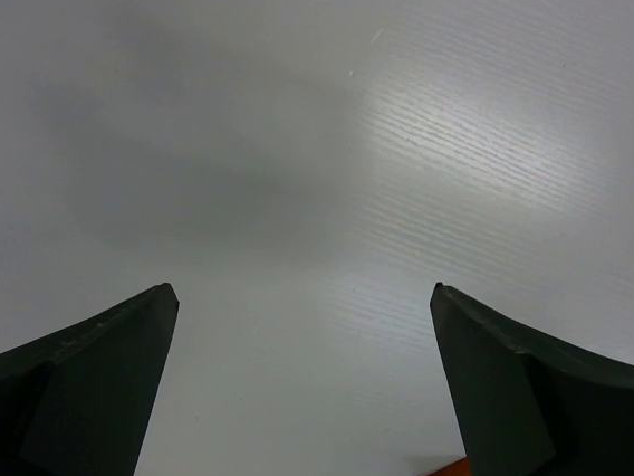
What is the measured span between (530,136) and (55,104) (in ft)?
0.818

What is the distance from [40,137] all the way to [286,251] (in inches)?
5.64

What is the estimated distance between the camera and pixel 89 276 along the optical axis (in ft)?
0.841

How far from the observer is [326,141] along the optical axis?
0.760 feet

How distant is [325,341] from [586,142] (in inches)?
7.34

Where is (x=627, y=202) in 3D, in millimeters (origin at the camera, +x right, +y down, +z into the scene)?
(177, -20, 245)

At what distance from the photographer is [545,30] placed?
215 mm

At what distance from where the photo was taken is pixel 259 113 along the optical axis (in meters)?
0.227

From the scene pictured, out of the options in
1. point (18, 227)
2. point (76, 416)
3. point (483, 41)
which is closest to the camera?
point (76, 416)

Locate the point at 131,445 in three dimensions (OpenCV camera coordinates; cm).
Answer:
(-4.9, 5.4, 11.4)

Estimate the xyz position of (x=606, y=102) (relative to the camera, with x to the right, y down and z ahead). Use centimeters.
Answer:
(15.2, -7.1, 22.6)

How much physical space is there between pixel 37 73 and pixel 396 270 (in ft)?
0.710

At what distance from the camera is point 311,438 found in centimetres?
29.9

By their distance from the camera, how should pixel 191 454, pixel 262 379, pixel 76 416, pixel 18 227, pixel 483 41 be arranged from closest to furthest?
pixel 76 416 < pixel 483 41 < pixel 18 227 < pixel 262 379 < pixel 191 454

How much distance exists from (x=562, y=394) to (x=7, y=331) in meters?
0.306

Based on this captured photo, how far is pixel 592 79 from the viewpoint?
0.222 m

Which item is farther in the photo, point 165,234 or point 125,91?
point 165,234

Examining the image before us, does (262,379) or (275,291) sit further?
(262,379)

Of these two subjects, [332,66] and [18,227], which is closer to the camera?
[332,66]

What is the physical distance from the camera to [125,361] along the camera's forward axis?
0.111m

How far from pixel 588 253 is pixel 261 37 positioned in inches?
8.66

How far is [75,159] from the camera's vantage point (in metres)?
0.233

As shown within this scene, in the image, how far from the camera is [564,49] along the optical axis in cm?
21.7
